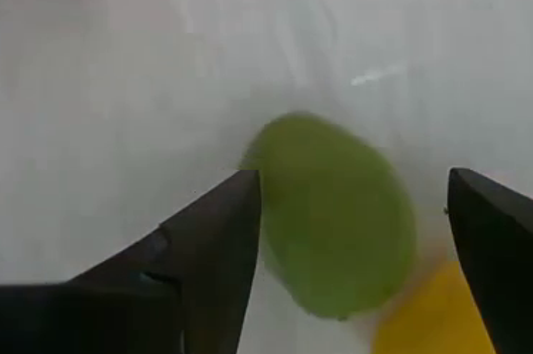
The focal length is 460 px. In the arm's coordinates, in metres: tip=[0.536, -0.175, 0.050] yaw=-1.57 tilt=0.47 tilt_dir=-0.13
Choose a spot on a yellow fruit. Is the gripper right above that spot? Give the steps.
Yellow fruit: at (437, 329)
Where the gripper would land: (337, 180)
Error right in the picture ≈ 0.033 m
Error up in the picture ≈ -0.047 m
Picture right, in the arm's axes = (cos(yaw), sin(yaw)) = (cos(-1.57), sin(-1.57)) = (0.001, -1.000)
Picture up, in the arm's axes = (-sin(yaw), cos(yaw)) = (1.000, 0.001)
Move = error right * picture right + error up * picture up = 0.033 * (0.001, -1.000) + (-0.047) * (1.000, 0.001) = (-0.047, -0.033) m
Target = tip + move = (0.536, -0.175) + (-0.047, -0.033) = (0.489, -0.208) m
Length of the move = sqrt((-0.047)^2 + (-0.033)^2) = 0.057 m
Lined up (within 0.02 m)? 0.057 >= 0.02, so no
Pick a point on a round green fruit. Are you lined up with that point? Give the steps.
Round green fruit: at (332, 213)
Where the gripper would land: (337, 180)
Error right in the picture ≈ -0.001 m
Error up in the picture ≈ -0.011 m
Picture right, in the arm's axes = (cos(yaw), sin(yaw)) = (cos(-1.57), sin(-1.57)) = (0.001, -1.000)
Picture up, in the arm's axes = (-sin(yaw), cos(yaw)) = (1.000, 0.001)
Move = error right * picture right + error up * picture up = -0.001 * (0.001, -1.000) + (-0.011) * (1.000, 0.001) = (-0.011, 0.001) m
Target = tip + move = (0.536, -0.175) + (-0.011, 0.001) = (0.525, -0.174) m
Length of the move = sqrt((-0.011)^2 + 0.001^2) = 0.011 m
Lined up (within 0.02 m)? 0.011 < 0.02, so yes
